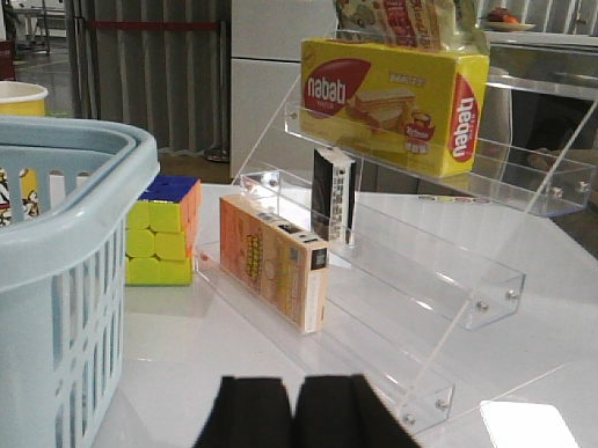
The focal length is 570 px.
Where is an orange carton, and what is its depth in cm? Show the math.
Location: (403, 107)
Edges: (385, 159), (396, 46)
Apparent size = √((396 - 385)² + (159 - 46)²) = 114 px
Actual size ≈ 9.1 cm
Distance from the camera = focal length · actual size / apparent size = 570 · 9.1 / 114 = 45.5 cm
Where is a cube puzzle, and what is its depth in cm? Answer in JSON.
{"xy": [163, 217], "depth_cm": 54.0}
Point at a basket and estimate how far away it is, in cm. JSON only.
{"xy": [20, 300], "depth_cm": 22.2}
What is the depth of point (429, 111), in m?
0.45
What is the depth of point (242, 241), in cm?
55.0
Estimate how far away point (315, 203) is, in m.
0.51
